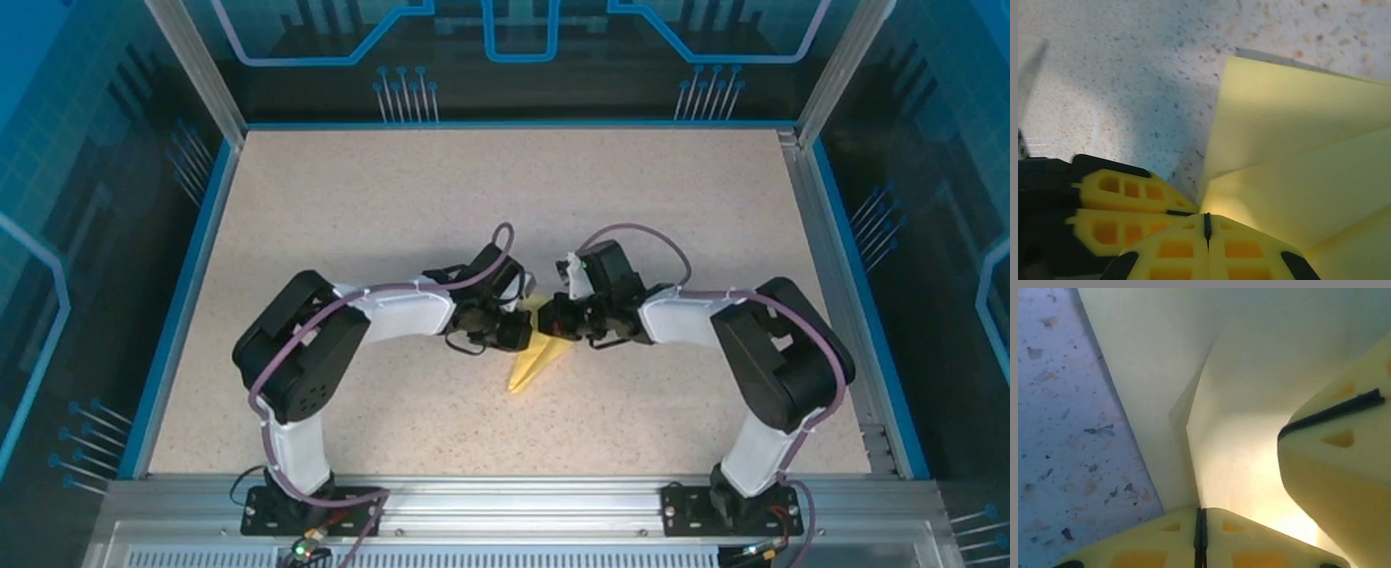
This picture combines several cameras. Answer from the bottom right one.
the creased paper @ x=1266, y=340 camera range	9 cm
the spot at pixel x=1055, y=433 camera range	8 cm
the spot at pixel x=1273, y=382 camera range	10 cm
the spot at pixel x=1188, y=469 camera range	9 cm
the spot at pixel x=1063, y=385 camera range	8 cm
